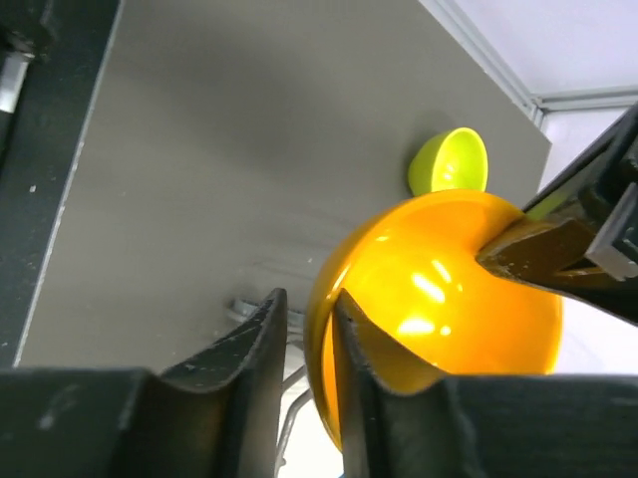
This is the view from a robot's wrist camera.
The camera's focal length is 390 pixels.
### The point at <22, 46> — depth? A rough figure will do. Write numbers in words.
Fifteen centimetres

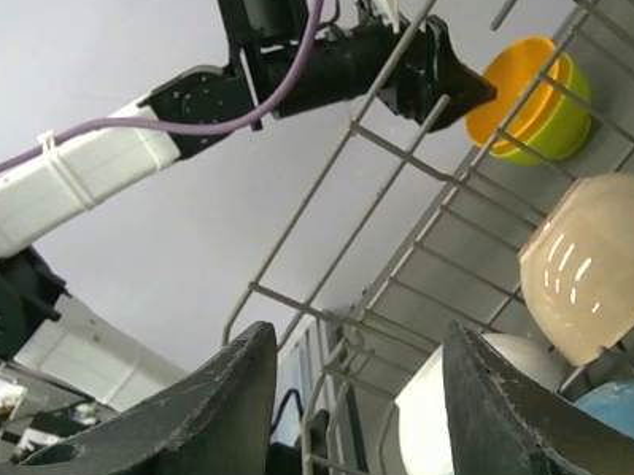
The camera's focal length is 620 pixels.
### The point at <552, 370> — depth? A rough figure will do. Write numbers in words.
Thirty-four centimetres

